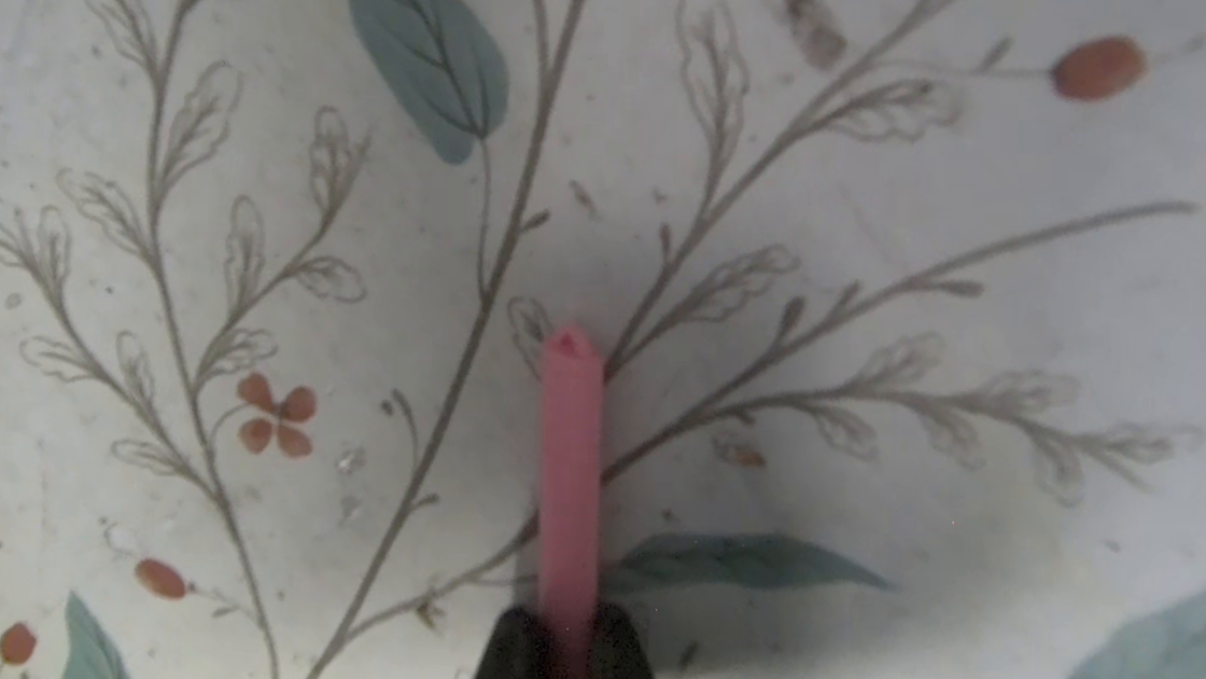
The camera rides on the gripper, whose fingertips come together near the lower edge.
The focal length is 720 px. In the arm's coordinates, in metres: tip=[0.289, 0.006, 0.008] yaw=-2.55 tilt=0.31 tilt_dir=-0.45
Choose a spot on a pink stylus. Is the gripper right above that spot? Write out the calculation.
Pink stylus: pixel (566, 476)
Going straight down, the gripper lands at: (578, 643)
Gap right in the picture: about -0.001 m
Gap up in the picture: about 0.024 m
Picture right, in the arm's axes = (cos(yaw), sin(yaw)) = (cos(-2.55), sin(-2.55)) = (-0.830, -0.558)
Picture up, in the arm's axes = (-sin(yaw), cos(yaw)) = (0.558, -0.830)
Move = gap right * picture right + gap up * picture up = -0.001 * (-0.830, -0.558) + 0.024 * (0.558, -0.830) = (0.014, -0.019) m
Goal = tip + move = (0.289, 0.006) + (0.014, -0.019) = (0.303, -0.013) m
Length of the move = sqrt(0.014^2 + (-0.019)^2) = 0.024 m
Lined up (within 0.02 m)? 0.024 >= 0.02, so no
